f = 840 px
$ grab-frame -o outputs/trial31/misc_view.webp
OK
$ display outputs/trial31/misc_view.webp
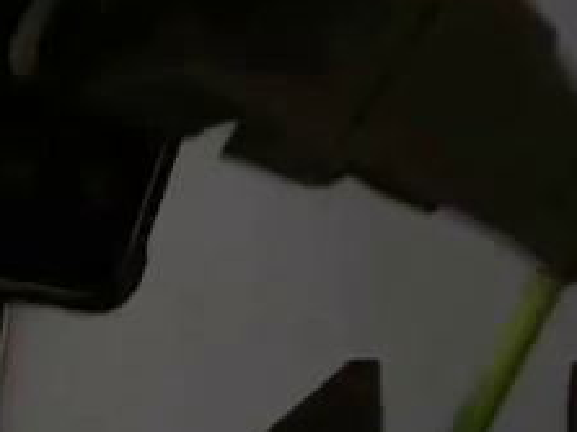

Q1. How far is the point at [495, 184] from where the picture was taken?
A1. approx. 104 millimeters

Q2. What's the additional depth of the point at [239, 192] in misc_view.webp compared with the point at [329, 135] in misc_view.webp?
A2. approx. 466 millimeters

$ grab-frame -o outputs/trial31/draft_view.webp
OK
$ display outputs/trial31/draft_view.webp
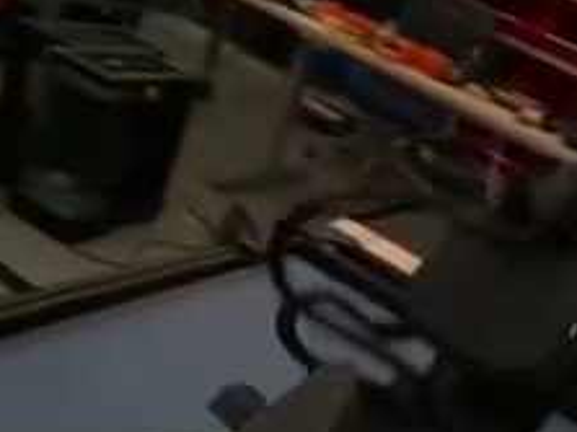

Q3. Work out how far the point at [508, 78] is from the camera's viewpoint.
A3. approx. 3953 millimeters

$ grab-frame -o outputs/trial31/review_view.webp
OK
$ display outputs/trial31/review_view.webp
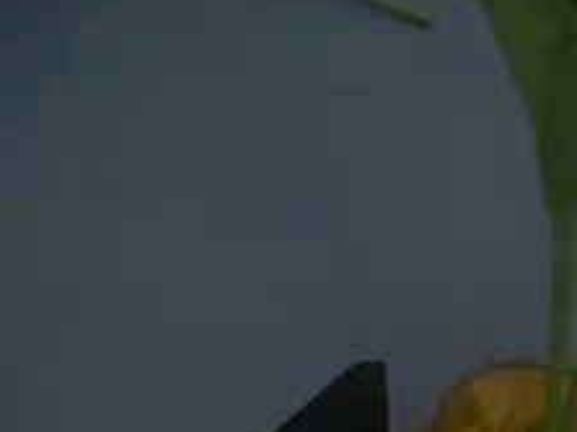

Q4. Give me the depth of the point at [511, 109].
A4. approx. 403 millimeters

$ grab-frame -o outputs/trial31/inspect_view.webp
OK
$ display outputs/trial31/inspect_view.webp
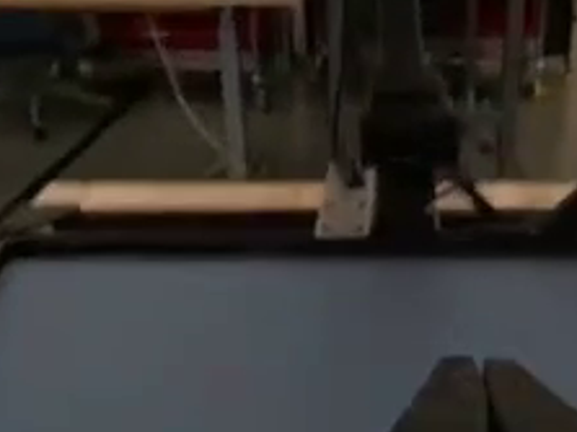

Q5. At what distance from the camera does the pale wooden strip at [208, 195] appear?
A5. approx. 932 millimeters

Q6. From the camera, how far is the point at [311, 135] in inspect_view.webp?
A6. approx. 3722 millimeters

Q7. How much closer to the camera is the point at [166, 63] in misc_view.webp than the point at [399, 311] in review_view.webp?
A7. 227 millimeters

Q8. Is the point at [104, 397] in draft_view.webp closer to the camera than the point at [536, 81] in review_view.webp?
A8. nope

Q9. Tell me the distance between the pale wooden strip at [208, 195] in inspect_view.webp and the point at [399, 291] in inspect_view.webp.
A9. approx. 296 millimeters

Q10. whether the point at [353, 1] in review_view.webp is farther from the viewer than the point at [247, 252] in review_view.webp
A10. yep

